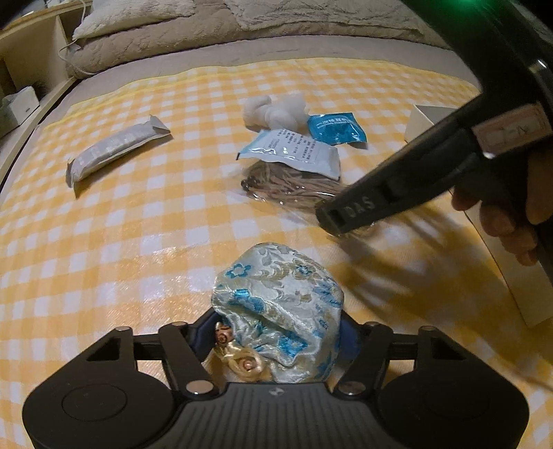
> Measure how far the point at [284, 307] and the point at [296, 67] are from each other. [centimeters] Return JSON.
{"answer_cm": 46.9}
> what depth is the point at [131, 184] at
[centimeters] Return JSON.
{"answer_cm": 23.3}
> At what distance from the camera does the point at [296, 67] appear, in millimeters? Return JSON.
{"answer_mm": 397}
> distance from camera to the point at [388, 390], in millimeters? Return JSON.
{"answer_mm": 56}
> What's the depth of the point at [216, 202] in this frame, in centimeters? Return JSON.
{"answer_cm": 22.3}
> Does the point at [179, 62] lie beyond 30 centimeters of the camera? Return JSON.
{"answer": true}
